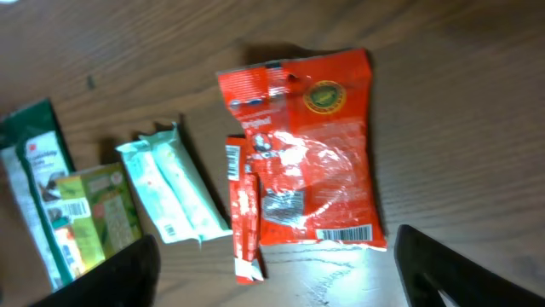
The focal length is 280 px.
Moving rightward in the image from the green packet seen at (162, 170), is the gripper heading toward or away from the red pouch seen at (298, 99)? Answer: Toward
Reading the image line by line, starting at the top like a page of text, which of the red pouch or the green packet seen at (162, 170) comes later? Answer: The green packet
Would 'it's to the right of the green packet seen at (162, 170)' be a correct hint for locating the red pouch in this photo? Answer: Yes
